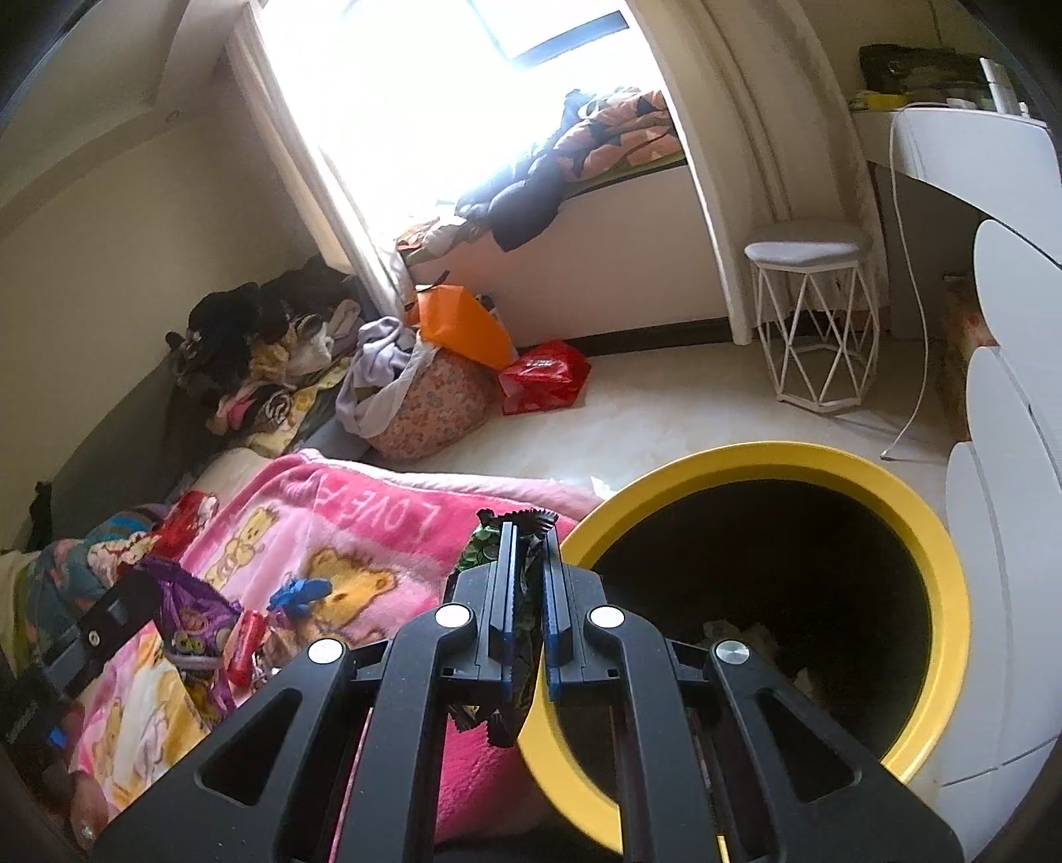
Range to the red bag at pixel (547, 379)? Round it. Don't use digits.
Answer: one hundred forty-seven centimetres
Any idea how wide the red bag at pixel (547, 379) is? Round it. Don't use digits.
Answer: thirty-five centimetres
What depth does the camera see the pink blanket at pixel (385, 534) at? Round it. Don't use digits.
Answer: forty-one centimetres
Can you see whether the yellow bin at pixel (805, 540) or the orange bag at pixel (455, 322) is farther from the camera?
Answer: the orange bag
